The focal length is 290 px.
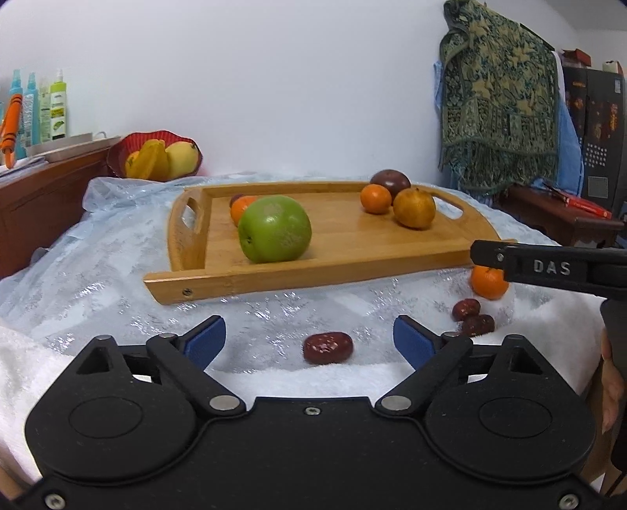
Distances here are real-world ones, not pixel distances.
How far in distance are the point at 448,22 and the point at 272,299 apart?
0.974 meters

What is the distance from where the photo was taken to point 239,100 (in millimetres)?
656

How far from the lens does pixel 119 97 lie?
0.566m

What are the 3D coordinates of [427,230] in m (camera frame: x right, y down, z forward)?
(0.141, -0.021, 0.336)

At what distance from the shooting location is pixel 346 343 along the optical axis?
6.47 inches

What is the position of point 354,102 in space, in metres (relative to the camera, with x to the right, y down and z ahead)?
(0.115, -0.390, 0.721)

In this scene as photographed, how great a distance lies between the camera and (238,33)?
1.894ft

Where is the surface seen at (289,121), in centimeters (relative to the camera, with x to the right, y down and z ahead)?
(-5.7, -32.5, 70.9)

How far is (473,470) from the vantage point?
0.035 metres

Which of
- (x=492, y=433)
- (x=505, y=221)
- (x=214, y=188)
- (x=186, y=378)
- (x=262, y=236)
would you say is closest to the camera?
(x=492, y=433)

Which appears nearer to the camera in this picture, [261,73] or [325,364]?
[325,364]

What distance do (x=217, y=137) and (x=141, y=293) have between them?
58.0cm

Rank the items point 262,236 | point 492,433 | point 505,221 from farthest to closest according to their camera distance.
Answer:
point 505,221 → point 262,236 → point 492,433

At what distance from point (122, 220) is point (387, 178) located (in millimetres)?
381

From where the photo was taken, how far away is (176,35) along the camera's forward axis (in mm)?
537

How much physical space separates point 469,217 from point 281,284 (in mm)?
263

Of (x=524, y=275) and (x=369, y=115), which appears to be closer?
(x=524, y=275)

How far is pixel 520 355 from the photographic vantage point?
0.075 m

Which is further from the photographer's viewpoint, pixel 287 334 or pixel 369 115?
pixel 369 115

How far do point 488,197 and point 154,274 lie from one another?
863 millimetres

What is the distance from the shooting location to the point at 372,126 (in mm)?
760

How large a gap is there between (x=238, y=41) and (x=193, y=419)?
0.786 meters

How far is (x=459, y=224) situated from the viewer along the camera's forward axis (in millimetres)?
341
